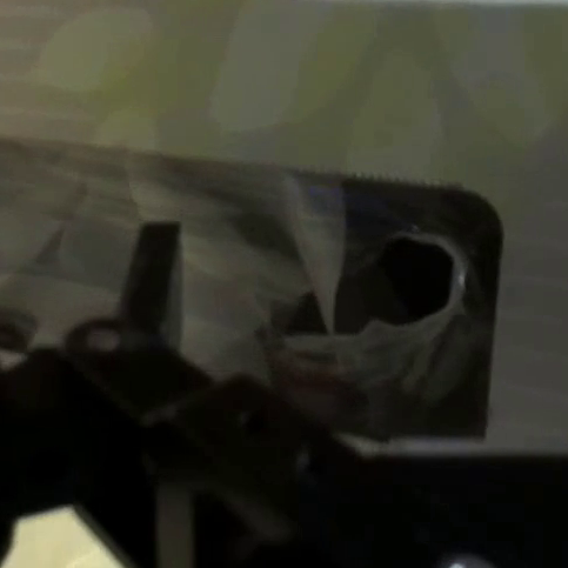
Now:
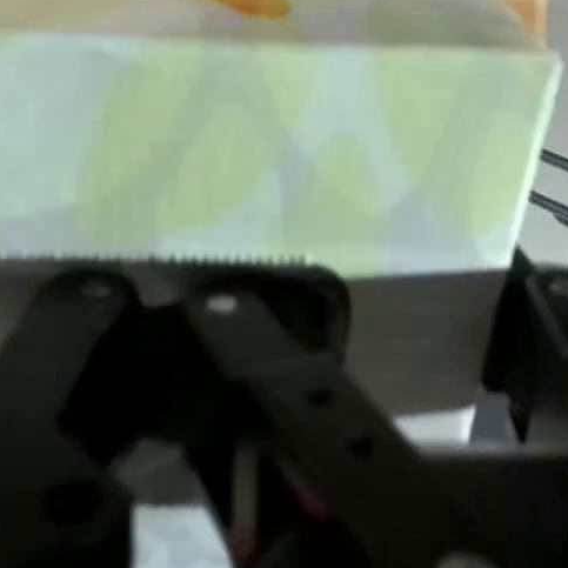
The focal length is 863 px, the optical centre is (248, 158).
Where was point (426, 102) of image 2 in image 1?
moved
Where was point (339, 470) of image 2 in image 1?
on the gripper
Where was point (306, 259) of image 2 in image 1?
moved
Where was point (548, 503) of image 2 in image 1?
on the gripper
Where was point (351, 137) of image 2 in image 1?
moved
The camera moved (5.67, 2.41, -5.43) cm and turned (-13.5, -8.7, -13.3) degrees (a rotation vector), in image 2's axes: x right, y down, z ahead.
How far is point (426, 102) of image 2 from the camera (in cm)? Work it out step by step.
Match in image 1: it moved, so can't triangulate
Depth by eye: about 12.0 cm
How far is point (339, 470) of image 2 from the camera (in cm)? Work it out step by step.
Match in image 1: it moves with the camera, so can't triangulate
Depth by eye: about 8.4 cm
